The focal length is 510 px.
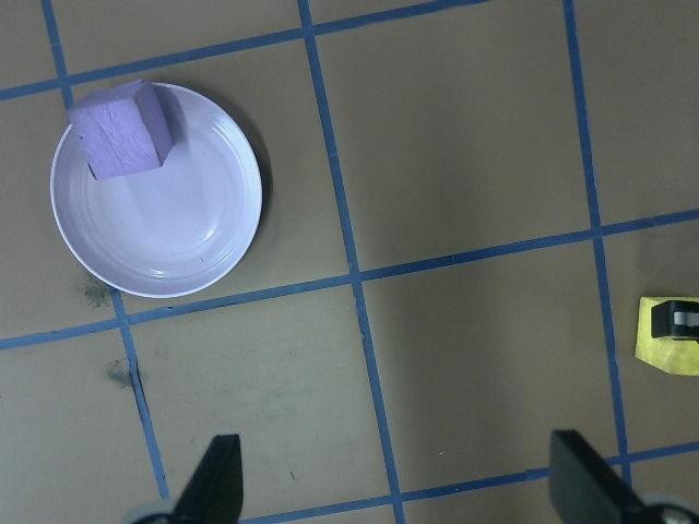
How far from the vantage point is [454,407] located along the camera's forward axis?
0.518 m

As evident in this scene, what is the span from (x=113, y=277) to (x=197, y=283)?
8.1cm

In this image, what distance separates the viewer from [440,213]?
1.624ft

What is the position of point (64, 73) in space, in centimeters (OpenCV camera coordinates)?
(-28.0, -17.9, 48.5)

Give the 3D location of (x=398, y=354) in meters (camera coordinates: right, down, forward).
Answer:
(0.043, 0.097, 0.512)

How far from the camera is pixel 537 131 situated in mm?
484

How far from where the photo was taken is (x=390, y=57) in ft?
1.570

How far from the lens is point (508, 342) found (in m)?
0.509

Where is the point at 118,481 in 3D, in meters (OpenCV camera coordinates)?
(-0.251, 0.237, 0.533)

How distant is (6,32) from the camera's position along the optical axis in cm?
48.1

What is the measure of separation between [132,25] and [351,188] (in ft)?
0.848

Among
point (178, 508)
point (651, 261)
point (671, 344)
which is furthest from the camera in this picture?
point (651, 261)

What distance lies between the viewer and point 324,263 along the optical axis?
0.503 metres

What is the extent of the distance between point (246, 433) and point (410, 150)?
1.096 feet

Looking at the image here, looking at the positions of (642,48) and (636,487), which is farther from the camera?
(636,487)

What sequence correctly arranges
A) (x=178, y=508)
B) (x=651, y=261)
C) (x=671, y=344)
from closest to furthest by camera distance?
(x=178, y=508)
(x=671, y=344)
(x=651, y=261)

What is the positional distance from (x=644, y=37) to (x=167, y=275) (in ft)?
1.675

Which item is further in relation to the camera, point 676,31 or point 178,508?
point 676,31

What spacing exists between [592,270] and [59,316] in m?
0.538

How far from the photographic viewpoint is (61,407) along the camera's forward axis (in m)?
0.524

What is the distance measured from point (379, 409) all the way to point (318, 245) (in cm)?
18.1

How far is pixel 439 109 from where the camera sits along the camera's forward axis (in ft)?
1.586

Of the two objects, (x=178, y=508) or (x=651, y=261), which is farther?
(x=651, y=261)
